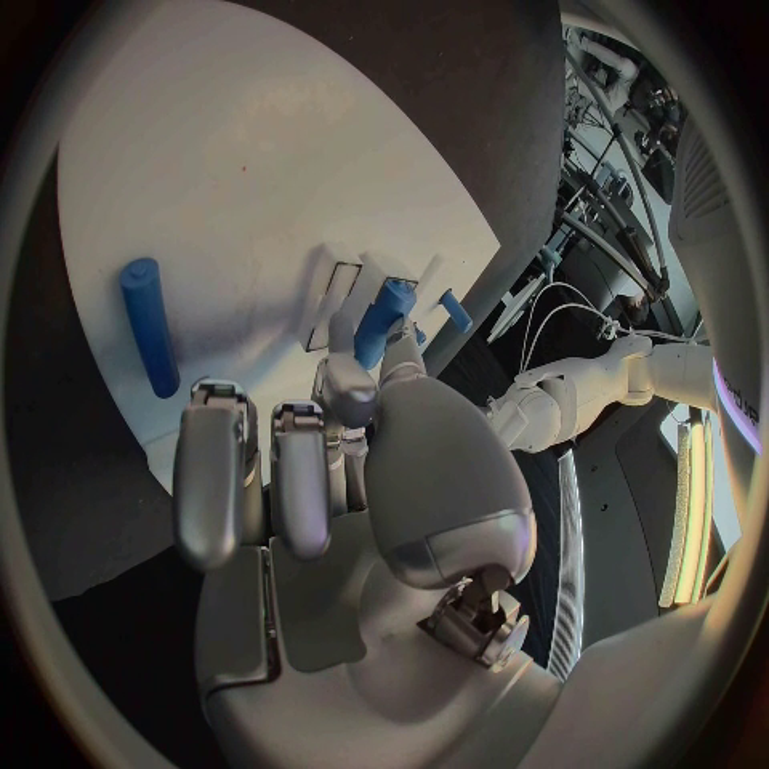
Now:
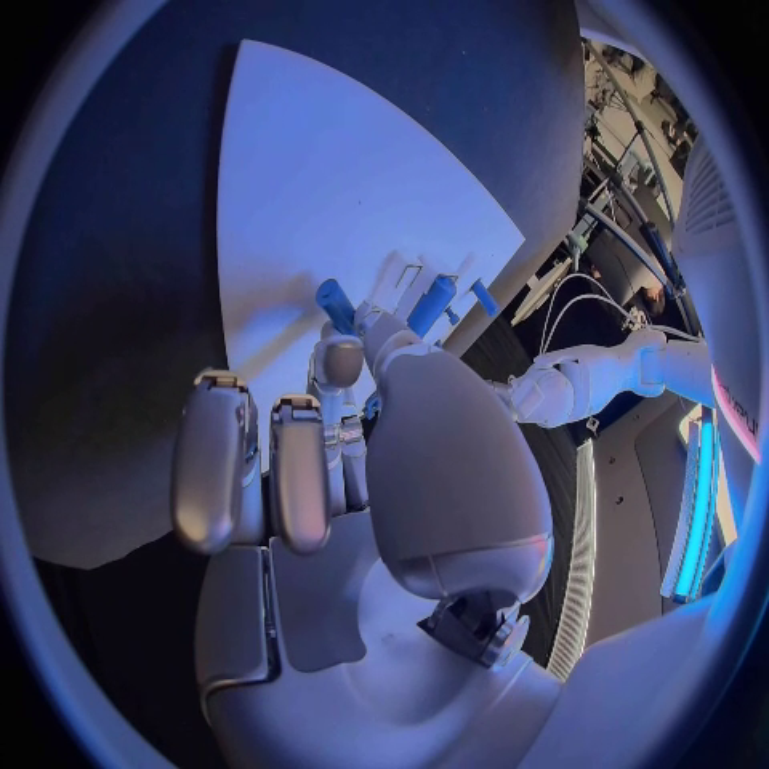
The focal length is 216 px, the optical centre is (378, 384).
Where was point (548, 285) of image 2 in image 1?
[523, 301]
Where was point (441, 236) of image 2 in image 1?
[392, 227]
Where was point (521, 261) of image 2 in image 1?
[496, 272]
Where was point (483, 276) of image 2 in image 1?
[453, 287]
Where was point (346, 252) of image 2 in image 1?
[245, 245]
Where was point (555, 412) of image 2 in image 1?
[541, 435]
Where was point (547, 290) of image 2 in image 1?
[522, 306]
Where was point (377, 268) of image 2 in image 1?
[300, 269]
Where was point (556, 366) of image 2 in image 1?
[539, 384]
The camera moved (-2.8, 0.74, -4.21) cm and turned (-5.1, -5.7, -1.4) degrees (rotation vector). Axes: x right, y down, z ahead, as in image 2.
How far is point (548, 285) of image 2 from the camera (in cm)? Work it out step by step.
Same point in image 1: (523, 301)
Lens distortion: too large to triangulate
Estimated depth ≈ 128.1 cm
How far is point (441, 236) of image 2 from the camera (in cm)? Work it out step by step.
Same point in image 1: (392, 227)
Lens distortion: too large to triangulate
Estimated depth ≈ 15.3 cm
